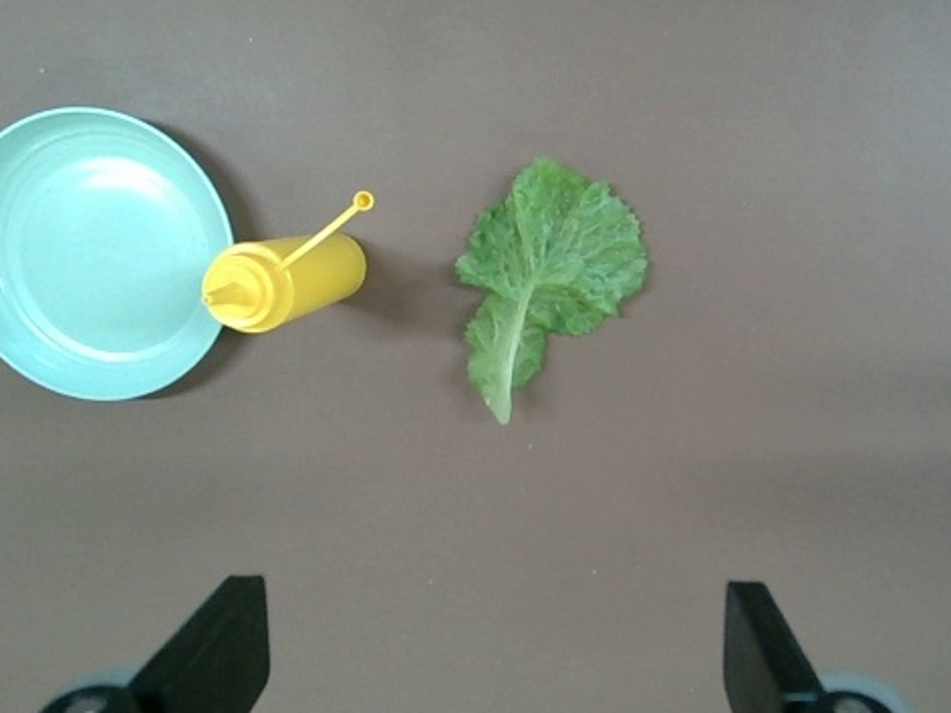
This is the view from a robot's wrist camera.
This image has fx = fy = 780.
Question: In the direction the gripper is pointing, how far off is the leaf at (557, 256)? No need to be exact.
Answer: 14 in along the approach axis.

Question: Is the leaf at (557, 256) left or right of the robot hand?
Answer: My answer: right.

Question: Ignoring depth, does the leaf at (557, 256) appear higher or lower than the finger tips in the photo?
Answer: The leaf at (557, 256) is higher in the photo.

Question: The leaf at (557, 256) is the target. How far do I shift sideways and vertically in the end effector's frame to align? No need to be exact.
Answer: Move 1 in right and 2 in up.

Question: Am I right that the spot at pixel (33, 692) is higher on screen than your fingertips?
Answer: No.

